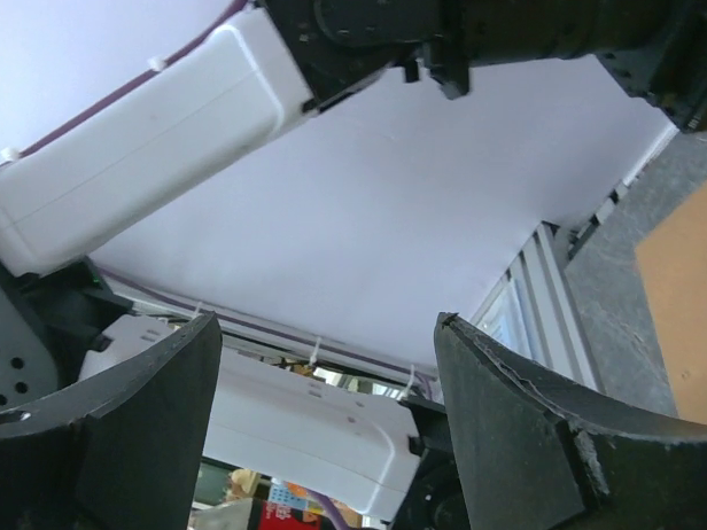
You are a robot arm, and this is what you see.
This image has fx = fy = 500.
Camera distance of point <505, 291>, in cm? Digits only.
58.2
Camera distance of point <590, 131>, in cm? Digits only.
48.6
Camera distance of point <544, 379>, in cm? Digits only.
9.5
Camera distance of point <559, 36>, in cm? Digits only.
24.9
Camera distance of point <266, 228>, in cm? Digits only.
59.7
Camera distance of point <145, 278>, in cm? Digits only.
66.8
